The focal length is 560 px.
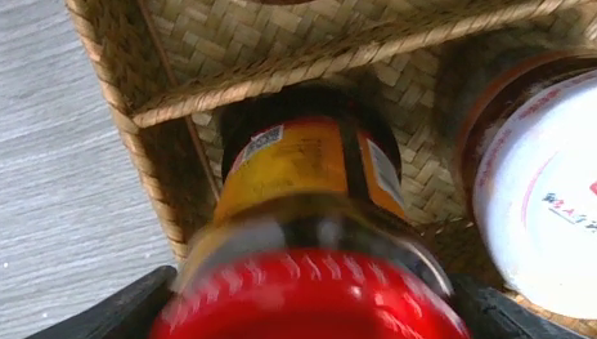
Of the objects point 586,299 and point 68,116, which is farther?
point 68,116

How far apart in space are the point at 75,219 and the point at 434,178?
156 mm

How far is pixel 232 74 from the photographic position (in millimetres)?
203

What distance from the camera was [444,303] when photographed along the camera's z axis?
0.304ft

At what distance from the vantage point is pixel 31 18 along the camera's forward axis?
218mm

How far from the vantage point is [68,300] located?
0.262 metres

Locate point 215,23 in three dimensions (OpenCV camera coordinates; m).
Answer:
(-0.030, -0.053, 0.212)

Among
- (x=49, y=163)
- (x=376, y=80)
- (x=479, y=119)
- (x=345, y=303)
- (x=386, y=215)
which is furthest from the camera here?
(x=49, y=163)

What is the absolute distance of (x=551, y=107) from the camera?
119mm

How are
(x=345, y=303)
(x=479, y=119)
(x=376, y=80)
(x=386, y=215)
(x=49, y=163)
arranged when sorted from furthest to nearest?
1. (x=49, y=163)
2. (x=376, y=80)
3. (x=479, y=119)
4. (x=386, y=215)
5. (x=345, y=303)

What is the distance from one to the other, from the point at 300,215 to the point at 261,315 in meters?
0.024

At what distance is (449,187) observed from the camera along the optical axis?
0.745 ft

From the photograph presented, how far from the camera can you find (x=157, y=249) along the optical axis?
0.249 metres

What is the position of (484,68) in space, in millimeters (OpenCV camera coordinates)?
(61, -32, 181)

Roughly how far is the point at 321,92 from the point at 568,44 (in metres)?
0.093

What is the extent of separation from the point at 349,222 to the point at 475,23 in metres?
0.077

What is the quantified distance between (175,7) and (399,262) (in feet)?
0.499

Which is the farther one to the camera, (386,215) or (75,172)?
(75,172)

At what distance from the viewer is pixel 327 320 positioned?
0.276 ft

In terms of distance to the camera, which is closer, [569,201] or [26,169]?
[569,201]

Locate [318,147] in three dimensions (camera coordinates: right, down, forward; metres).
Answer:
(0.005, -0.005, 0.143)

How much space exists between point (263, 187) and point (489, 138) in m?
0.056

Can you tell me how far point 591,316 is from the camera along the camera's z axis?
0.133 m
